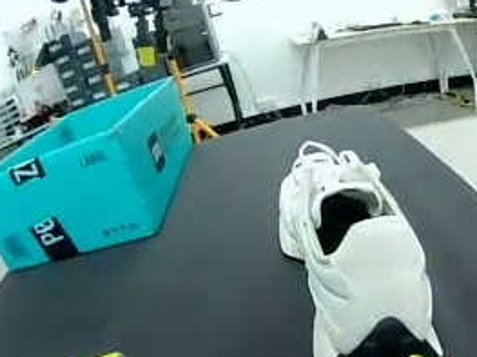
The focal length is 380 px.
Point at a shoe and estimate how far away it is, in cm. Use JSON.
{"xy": [347, 241], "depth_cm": 20.4}
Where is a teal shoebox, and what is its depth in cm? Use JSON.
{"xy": [89, 187], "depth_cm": 46.4}
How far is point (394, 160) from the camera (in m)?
0.526
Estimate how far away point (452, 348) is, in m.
0.246
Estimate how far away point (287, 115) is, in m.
3.290
